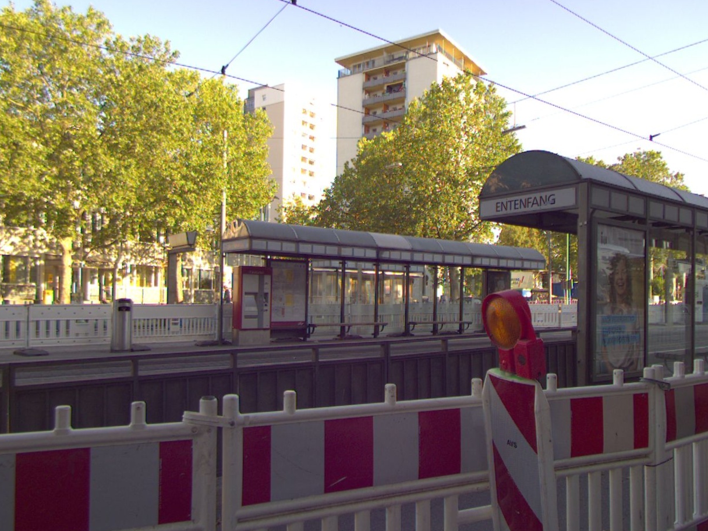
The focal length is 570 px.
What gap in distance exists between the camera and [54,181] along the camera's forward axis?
29385mm

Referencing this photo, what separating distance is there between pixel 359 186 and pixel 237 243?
143ft

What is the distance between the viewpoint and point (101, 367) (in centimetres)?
1060

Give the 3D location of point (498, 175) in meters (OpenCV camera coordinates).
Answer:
(1.92, -1.15, 7.69)

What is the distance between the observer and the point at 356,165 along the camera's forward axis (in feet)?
181

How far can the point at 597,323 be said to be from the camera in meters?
6.87

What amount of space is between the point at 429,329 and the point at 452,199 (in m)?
30.1

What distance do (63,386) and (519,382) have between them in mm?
6705

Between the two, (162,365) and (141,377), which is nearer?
(141,377)

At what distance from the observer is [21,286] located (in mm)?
39223

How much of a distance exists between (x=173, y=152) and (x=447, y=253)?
23.5m

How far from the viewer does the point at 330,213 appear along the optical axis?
5712 centimetres

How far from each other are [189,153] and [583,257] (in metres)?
30.1

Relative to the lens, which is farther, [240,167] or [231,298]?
[240,167]

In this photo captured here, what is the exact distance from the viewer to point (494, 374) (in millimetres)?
5801

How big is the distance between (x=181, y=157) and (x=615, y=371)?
1416 inches

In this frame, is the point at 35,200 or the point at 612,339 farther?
the point at 35,200

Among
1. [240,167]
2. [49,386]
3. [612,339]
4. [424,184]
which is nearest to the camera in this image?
[612,339]

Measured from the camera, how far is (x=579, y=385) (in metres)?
6.69

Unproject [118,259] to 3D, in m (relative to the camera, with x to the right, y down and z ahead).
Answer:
(-17.49, -0.44, 42.23)

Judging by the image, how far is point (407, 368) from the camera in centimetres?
508

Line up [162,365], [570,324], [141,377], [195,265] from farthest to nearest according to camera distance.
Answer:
[195,265] > [162,365] > [141,377] > [570,324]

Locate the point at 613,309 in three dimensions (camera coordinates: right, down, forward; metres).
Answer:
(3.19, 0.53, 7.11)
